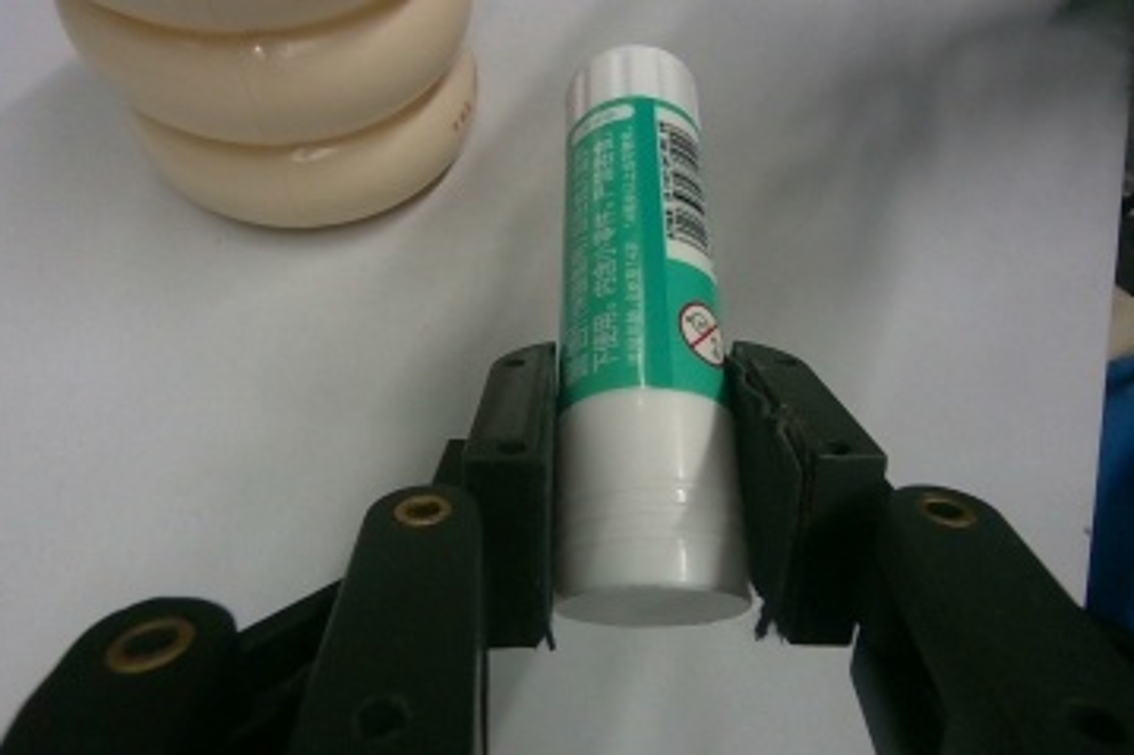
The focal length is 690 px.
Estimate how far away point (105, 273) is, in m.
0.195
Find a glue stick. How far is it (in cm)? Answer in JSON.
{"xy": [649, 541], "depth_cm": 7.1}
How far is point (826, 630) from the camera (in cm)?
7.5
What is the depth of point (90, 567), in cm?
15.9
